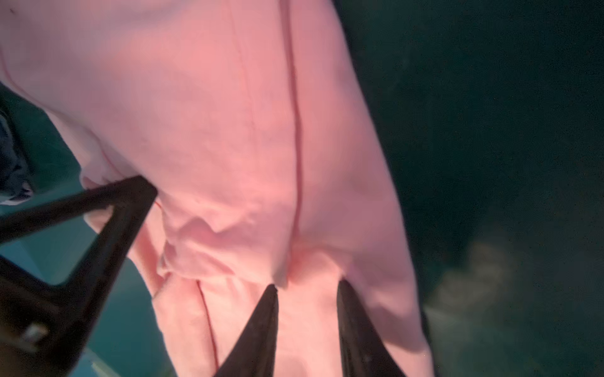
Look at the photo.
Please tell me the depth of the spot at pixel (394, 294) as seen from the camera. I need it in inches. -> 3in
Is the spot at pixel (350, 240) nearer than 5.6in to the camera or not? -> yep
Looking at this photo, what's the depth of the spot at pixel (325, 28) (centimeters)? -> 6cm
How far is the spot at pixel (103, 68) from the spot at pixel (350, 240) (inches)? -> 5in
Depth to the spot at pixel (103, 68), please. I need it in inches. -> 4in
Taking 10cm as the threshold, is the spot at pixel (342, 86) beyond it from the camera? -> nope
